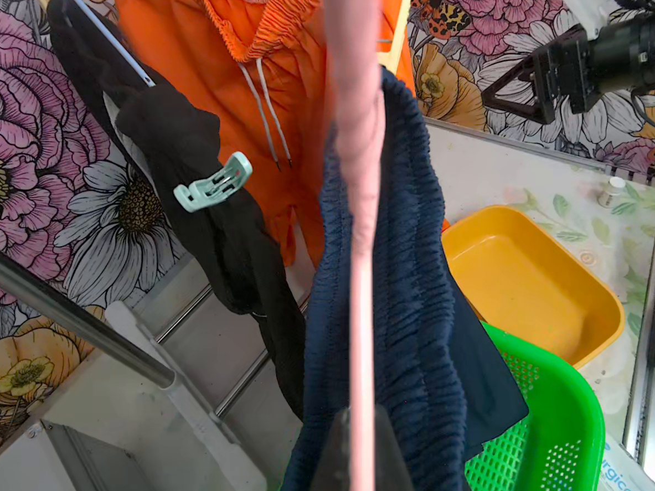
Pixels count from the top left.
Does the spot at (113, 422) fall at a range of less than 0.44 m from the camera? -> no
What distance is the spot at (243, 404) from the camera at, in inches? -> 21.8
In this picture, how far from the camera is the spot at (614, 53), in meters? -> 0.295
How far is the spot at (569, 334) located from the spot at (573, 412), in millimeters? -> 152
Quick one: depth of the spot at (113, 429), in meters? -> 0.580
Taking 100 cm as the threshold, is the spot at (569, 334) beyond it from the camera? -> no
